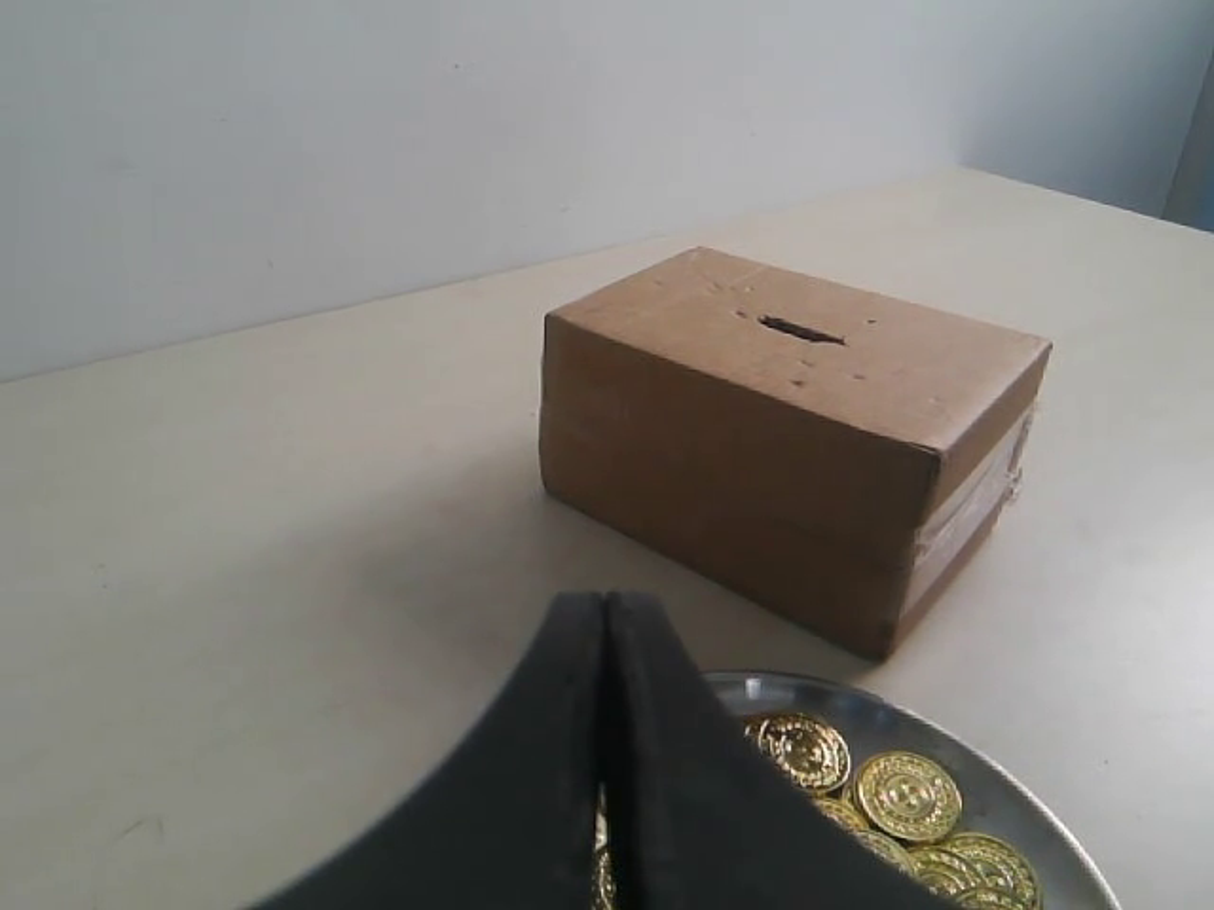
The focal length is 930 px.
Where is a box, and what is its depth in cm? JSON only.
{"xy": [807, 436], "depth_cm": 37.1}
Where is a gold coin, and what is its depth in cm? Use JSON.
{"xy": [907, 795], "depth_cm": 33.1}
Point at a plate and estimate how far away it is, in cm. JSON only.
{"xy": [1000, 810], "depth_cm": 32.4}
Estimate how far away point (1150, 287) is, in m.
0.75
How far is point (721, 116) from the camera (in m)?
0.83
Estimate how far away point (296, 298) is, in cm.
68.0
